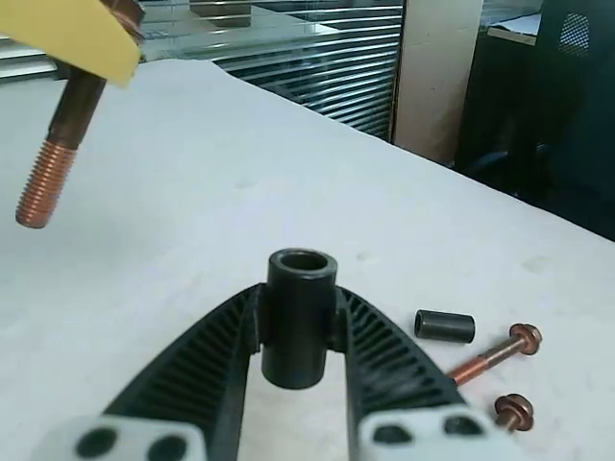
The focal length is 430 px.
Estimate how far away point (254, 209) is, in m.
0.396
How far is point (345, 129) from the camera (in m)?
0.584
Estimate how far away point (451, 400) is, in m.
0.085
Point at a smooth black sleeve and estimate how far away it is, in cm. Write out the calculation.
Location: (296, 322)
Opposite edges: (293, 388), (302, 249)
Size in pixels = sqrt((302 - 293)^2 + (388 - 249)^2) = 139 px
Actual size: about 3.9 cm
Distance = focal length * actual size / size in pixels = 430 * 3.9 / 139 = 12.1 cm
